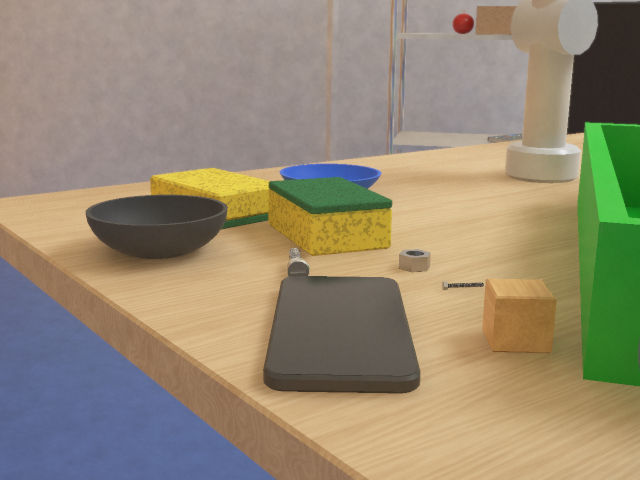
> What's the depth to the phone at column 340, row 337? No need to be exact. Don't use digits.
three hundred ninety-two millimetres
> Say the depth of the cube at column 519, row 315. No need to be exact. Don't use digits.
three hundred ninety-one millimetres
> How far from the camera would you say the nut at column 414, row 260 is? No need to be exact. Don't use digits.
five hundred twenty-three millimetres
